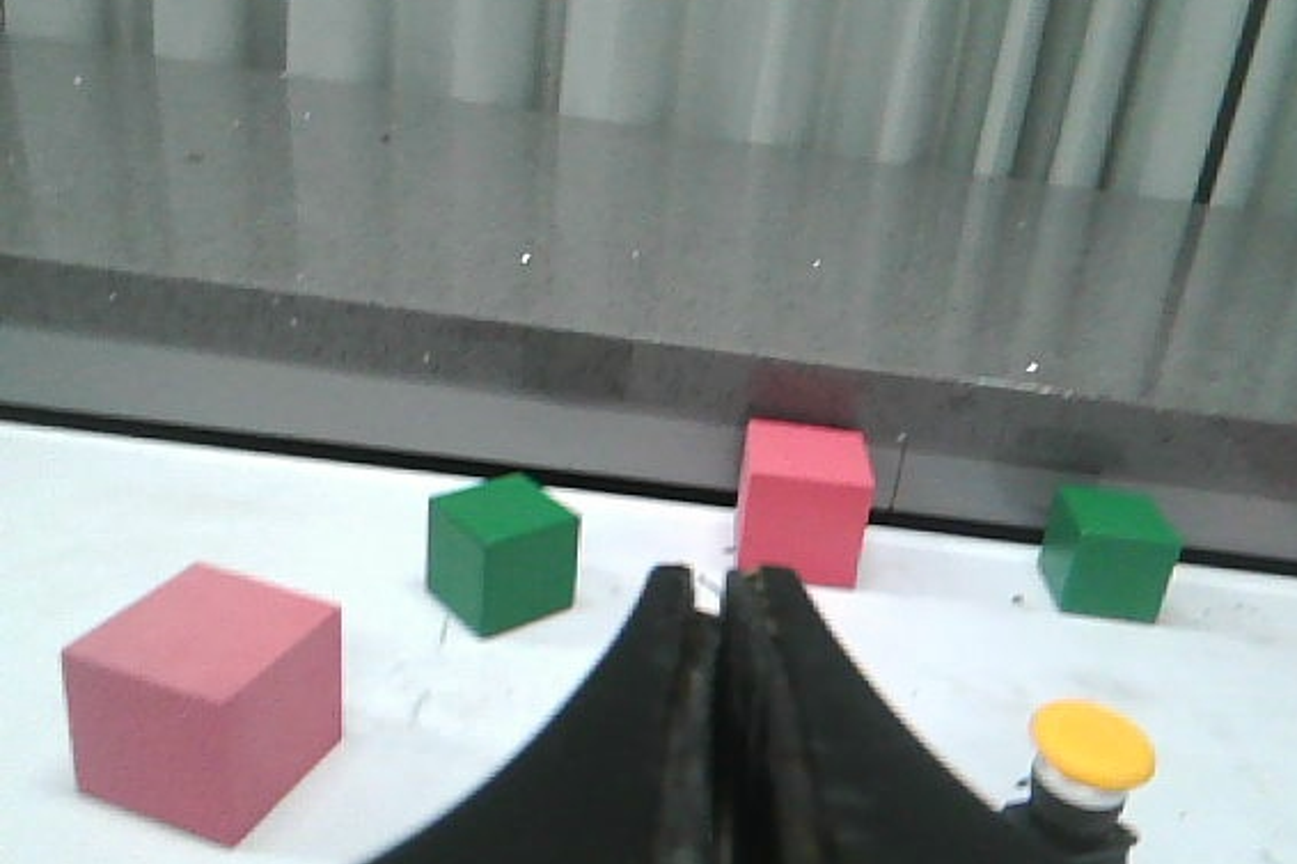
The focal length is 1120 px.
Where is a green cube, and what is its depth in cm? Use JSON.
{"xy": [500, 539], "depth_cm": 46.2}
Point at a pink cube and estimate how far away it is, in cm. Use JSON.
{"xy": [207, 688], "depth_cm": 34.0}
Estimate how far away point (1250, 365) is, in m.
0.672
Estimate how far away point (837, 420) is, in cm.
59.5
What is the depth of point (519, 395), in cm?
59.4
